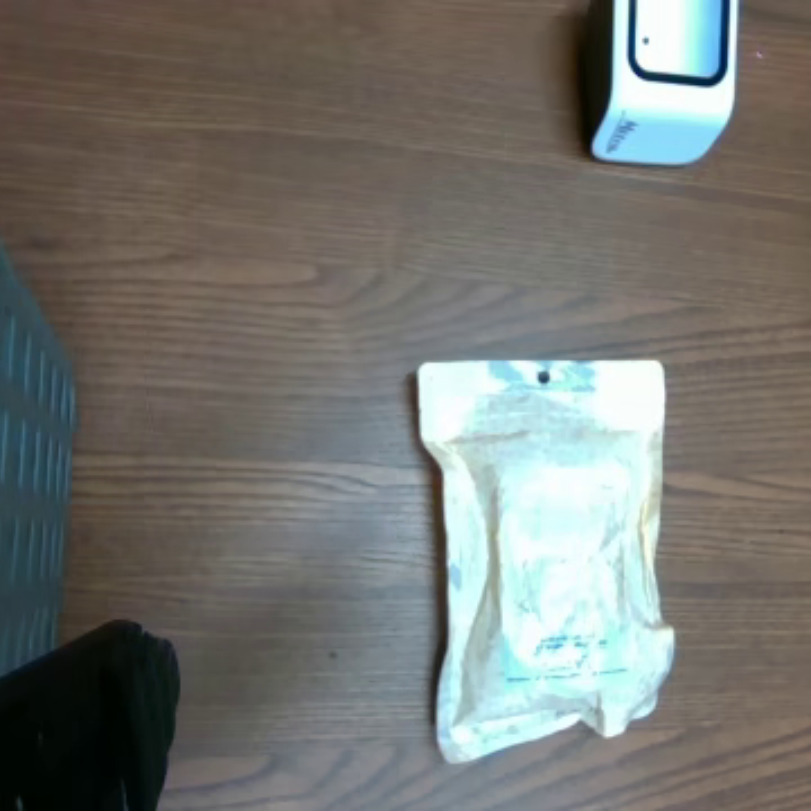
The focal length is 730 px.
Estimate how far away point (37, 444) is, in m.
0.297
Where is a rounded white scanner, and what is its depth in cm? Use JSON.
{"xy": [656, 41], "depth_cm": 46.7}
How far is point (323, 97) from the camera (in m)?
0.477
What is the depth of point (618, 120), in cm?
47.8
